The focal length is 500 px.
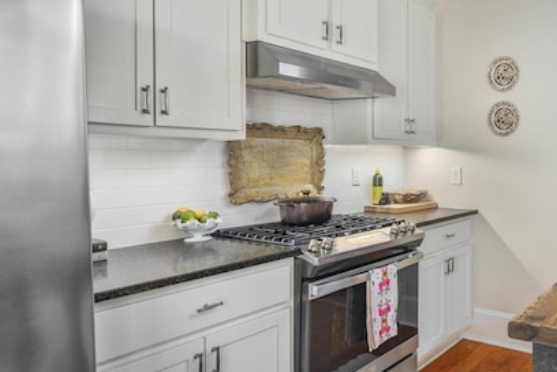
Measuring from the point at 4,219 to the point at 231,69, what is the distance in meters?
1.28

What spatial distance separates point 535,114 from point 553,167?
1.25 ft

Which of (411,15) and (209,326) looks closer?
(209,326)

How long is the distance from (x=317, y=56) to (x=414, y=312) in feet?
4.98

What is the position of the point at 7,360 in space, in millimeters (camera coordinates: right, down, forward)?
(-568, 367, 1150)

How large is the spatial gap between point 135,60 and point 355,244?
3.92ft

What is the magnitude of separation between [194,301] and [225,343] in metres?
0.23

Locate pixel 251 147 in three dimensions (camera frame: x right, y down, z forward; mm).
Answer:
(-135, -209, 2689)

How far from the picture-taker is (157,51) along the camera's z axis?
1947 millimetres

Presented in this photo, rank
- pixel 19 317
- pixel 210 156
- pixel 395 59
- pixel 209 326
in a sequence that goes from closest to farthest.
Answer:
pixel 19 317, pixel 209 326, pixel 210 156, pixel 395 59

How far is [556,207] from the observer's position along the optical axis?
3140mm

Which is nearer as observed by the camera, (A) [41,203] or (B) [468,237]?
(A) [41,203]

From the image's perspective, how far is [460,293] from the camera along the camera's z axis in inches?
133

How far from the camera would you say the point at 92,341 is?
131 centimetres

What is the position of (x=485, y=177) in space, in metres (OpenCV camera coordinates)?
(1.50, -0.06, 3.47)

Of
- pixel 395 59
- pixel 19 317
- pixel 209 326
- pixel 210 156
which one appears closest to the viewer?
pixel 19 317

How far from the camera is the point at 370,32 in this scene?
290 cm

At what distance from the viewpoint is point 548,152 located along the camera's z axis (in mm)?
3155

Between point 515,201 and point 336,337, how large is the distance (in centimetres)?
185

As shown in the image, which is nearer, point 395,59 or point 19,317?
point 19,317

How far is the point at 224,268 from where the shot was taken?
5.95ft

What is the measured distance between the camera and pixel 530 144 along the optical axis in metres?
3.23

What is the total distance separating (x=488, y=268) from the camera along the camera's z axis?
350 cm
